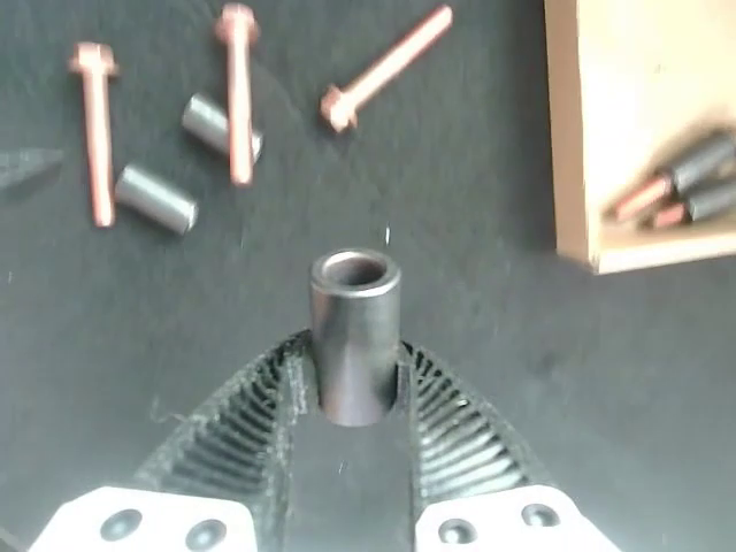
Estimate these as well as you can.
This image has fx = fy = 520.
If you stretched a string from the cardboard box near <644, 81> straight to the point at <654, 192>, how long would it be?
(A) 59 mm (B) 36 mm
A
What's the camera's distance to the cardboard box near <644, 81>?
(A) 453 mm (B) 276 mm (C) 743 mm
B
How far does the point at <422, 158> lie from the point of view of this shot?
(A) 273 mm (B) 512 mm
A
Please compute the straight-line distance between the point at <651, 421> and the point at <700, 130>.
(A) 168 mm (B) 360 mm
A
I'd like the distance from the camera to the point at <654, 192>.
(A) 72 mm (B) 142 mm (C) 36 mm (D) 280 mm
D
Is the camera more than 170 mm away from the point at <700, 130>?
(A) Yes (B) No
A
